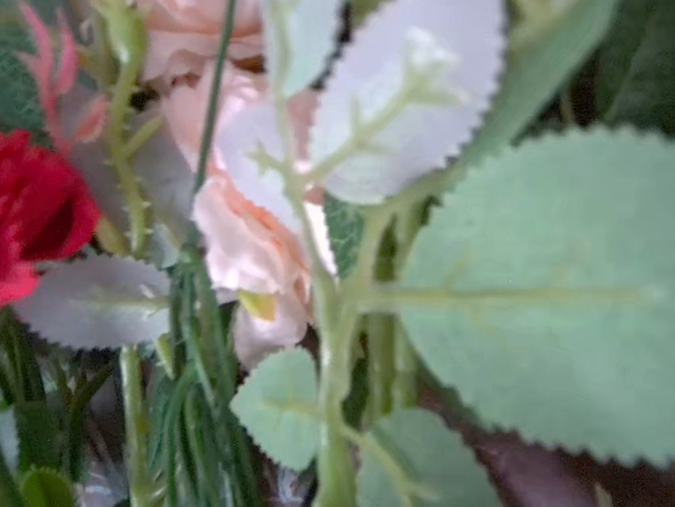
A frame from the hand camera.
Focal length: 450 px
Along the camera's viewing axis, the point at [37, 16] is 10.1 centimetres out.
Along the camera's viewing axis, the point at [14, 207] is 8.3 centimetres out.
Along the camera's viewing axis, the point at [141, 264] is 10.0 centimetres out.
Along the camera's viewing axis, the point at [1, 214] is 8.1 centimetres out.
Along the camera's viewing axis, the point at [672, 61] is 7.0 centimetres out.
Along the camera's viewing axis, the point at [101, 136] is 9.6 centimetres out.
